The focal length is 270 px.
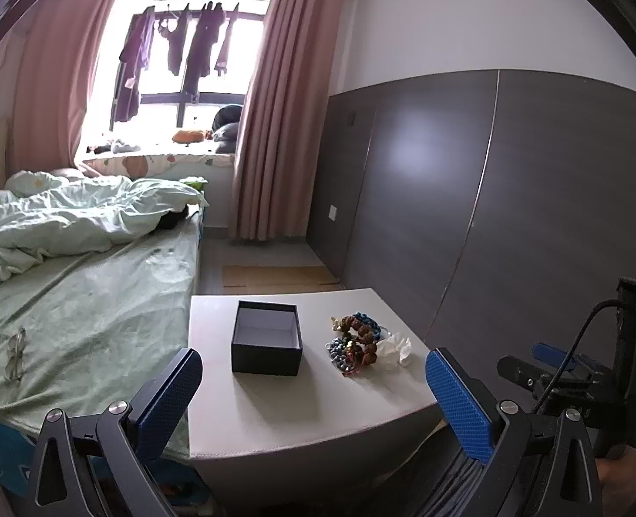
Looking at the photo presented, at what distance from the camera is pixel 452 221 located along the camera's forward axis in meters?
0.836

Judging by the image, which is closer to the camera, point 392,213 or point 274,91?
point 392,213

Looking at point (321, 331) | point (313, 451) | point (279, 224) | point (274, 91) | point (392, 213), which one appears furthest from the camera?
point (279, 224)

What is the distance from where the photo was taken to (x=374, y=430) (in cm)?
31.4

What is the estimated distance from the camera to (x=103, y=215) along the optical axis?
64.8 cm

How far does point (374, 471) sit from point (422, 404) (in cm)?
26.0

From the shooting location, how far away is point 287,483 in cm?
32.5

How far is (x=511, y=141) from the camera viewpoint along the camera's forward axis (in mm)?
582

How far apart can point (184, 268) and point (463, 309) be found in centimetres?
85.5

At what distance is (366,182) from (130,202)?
1.106m

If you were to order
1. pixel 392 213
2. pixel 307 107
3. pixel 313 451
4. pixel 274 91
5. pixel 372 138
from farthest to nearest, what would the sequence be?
pixel 307 107 > pixel 274 91 > pixel 372 138 > pixel 392 213 > pixel 313 451

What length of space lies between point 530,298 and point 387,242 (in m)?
0.715

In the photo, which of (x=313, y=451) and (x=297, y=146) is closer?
(x=313, y=451)

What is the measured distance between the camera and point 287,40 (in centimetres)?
136.3

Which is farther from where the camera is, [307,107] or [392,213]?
[307,107]

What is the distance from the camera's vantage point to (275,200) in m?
1.862

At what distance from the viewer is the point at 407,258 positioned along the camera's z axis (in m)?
1.058

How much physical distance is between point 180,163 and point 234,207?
1.700ft

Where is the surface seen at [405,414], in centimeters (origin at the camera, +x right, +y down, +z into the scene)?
(13.1, 22.8, 33.1)

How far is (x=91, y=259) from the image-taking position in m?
0.559

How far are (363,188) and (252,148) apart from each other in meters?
0.815

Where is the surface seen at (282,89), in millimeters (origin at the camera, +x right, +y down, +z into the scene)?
(-226, -1130, 1517)

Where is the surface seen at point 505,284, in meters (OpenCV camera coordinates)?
(0.542, 0.067, 0.633)
